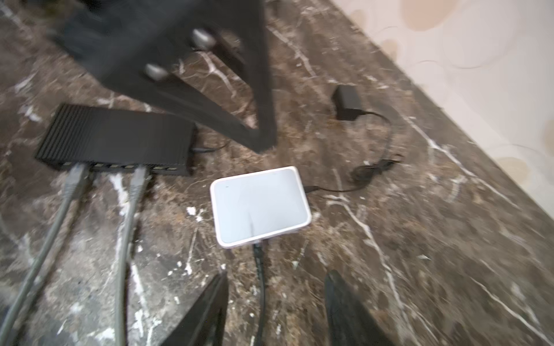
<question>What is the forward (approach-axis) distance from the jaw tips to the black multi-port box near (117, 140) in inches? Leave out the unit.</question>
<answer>5.5</answer>
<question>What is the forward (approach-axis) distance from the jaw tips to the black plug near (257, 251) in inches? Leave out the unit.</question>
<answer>3.7</answer>
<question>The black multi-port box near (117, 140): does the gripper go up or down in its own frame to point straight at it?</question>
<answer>up</answer>
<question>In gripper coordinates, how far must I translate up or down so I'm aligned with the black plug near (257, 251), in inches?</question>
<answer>down by 3.3</answer>
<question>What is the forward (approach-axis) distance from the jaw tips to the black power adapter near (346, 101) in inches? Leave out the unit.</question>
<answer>10.1</answer>
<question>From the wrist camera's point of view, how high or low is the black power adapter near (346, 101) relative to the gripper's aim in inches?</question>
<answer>up by 1.6</answer>
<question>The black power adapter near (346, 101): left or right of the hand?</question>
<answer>right</answer>
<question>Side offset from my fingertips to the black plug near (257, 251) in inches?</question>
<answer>left by 0.8</answer>
